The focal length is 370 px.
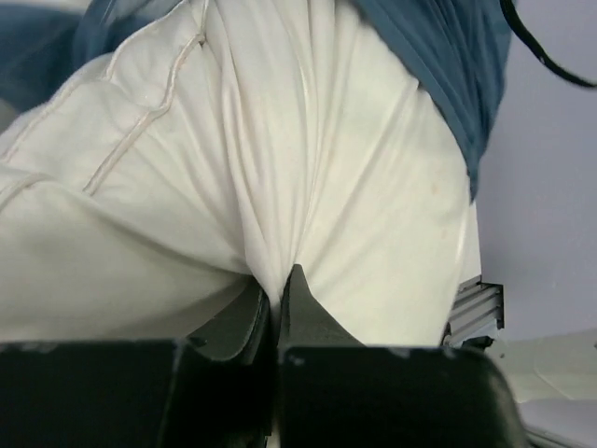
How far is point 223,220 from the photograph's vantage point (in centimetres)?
13.8

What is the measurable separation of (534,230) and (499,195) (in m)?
0.096

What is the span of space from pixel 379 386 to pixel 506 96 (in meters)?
0.844

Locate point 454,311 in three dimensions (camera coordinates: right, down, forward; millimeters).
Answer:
(291, 153, 672)

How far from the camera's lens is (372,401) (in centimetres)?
3.0

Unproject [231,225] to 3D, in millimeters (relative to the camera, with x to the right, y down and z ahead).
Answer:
(-24, -1, 138)

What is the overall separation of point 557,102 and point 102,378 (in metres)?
0.827

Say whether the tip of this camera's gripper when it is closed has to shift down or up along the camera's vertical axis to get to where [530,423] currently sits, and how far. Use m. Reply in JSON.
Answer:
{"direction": "down", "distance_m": 0.392}

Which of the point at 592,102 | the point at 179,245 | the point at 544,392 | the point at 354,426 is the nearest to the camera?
the point at 354,426

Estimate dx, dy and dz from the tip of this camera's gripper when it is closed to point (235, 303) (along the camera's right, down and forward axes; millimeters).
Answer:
(-12, 4, -49)

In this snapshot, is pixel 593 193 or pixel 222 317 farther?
pixel 593 193

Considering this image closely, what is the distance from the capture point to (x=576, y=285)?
0.674m

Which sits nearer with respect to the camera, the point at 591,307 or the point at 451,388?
the point at 451,388

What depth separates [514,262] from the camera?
0.754m

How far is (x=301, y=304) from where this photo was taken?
99mm

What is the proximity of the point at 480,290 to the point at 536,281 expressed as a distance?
10.8 centimetres

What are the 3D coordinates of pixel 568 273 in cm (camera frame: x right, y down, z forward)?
(51.1, 8.4, 68.1)

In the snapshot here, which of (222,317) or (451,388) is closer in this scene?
(451,388)

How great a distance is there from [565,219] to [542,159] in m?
0.121

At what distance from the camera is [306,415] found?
29 mm

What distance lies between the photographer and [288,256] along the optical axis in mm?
138

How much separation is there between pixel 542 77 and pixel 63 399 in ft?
2.767

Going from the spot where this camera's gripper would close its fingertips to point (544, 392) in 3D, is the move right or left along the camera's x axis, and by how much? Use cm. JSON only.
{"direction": "right", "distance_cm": 26.6}

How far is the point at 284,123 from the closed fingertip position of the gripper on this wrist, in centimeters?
6.1

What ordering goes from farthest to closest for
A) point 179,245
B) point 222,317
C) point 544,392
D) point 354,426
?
point 544,392
point 179,245
point 222,317
point 354,426

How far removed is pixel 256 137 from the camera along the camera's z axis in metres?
0.146

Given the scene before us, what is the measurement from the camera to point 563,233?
677 mm
